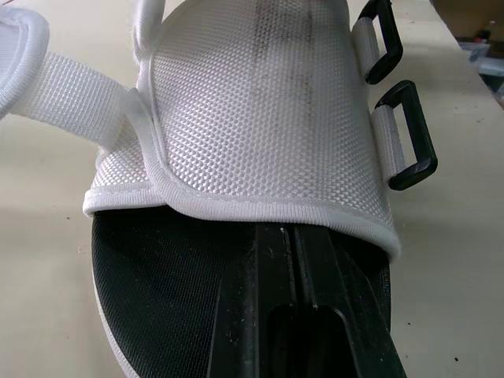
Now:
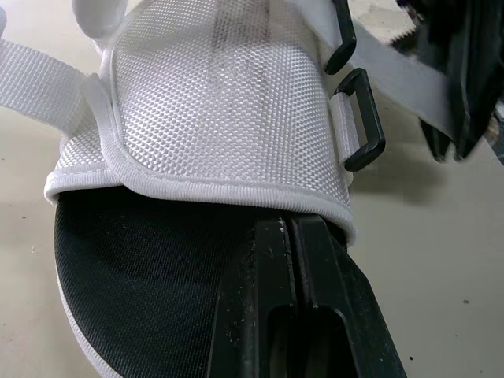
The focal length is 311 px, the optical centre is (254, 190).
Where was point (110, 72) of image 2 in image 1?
[149, 85]
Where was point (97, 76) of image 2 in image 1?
[136, 91]
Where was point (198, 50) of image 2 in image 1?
[239, 60]
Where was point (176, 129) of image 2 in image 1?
[219, 146]
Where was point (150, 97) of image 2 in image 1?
[192, 112]
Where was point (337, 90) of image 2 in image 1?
[380, 103]
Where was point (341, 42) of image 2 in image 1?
[385, 52]
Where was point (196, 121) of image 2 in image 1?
[240, 137]
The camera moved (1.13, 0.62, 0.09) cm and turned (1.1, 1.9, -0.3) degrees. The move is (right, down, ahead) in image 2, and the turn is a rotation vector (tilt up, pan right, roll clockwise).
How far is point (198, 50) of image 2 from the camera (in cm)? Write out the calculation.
Same point in image 1: (239, 60)
Lens distortion: small
With the camera's turn undone = (239, 60) rotated by (-1.1, -1.9, 0.3) degrees = (229, 67)
Parallax in x = 229 - 198 = 31 px
Pixels from centre = 229 - 254 = -25 px
Depth = (focal length * move right - pixels from centre * move ahead) / parallax = (311 * 1.13 - (-25) * 0.09) / 31 = (351.43 - (-2.25)) / 31 = 353.68 / 31 = 11.4 cm
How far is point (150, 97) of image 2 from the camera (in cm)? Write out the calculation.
Same point in image 1: (192, 112)
Lens distortion: small
With the camera's turn undone = (192, 112) rotated by (-1.1, -1.9, 0.3) degrees = (182, 117)
Parallax in x = 182 - 150 = 32 px
Pixels from centre = 182 - 254 = -72 px
Depth = (focal length * move right - pixels from centre * move ahead) / parallax = (311 * 1.13 - (-72) * 0.09) / 32 = (351.43 - (-6.48)) / 32 = 357.91 / 32 = 11.2 cm
